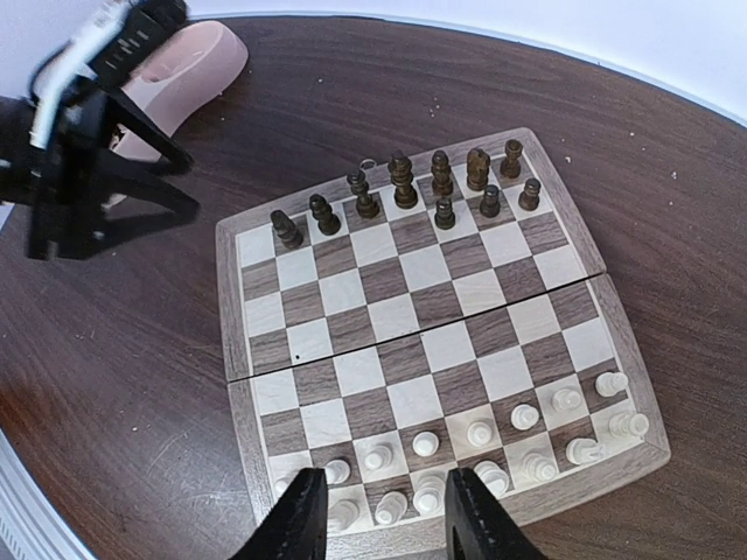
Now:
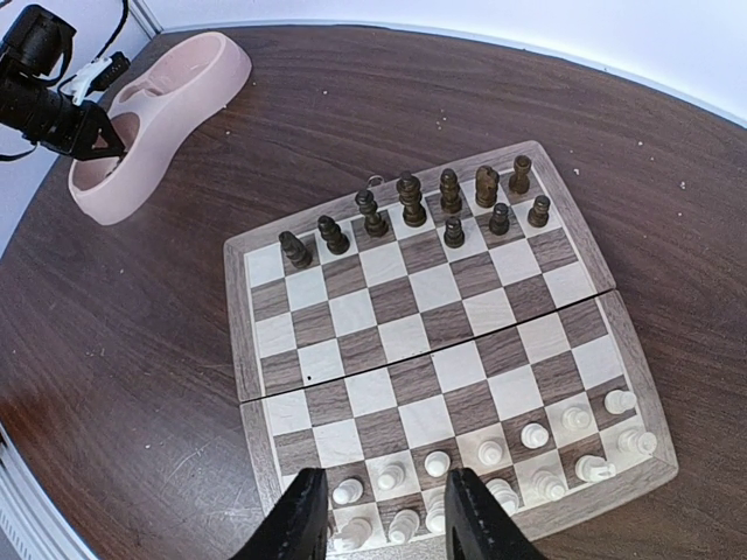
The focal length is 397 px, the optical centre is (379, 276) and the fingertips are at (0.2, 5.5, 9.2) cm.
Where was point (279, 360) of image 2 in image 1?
[268, 339]
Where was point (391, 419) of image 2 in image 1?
[379, 399]
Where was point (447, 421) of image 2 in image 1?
[436, 401]
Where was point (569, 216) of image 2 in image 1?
[559, 200]
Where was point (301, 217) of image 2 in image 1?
[293, 199]
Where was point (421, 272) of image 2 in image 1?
[412, 253]
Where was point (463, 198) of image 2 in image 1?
[455, 181]
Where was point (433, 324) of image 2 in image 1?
[423, 304]
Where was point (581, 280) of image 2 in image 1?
[572, 263]
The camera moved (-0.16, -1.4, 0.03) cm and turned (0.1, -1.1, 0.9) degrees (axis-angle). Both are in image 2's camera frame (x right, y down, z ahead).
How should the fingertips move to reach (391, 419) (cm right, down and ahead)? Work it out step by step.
In image 1: (379, 399)
Lens distortion: too large to triangulate
Depth by eye ≈ 24.9 cm
Right of the camera ≈ 0.8 cm
Down from the camera ≈ 9.4 cm
Offset = (right, down, depth) − fingertips = (0.8, 9.4, 24.9) − (0.2, 5.5, 9.2) = (0.6, 3.9, 15.7) cm
Between the fingers? no
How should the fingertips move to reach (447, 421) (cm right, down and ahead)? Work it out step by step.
In image 1: (436, 401)
Lens distortion: too large to triangulate
Depth by eye ≈ 24.2 cm
Right of the camera ≈ 4.4 cm
Down from the camera ≈ 9.3 cm
Offset = (right, down, depth) − fingertips = (4.4, 9.3, 24.2) − (0.2, 5.5, 9.2) = (4.2, 3.8, 15.0) cm
Between the fingers? no
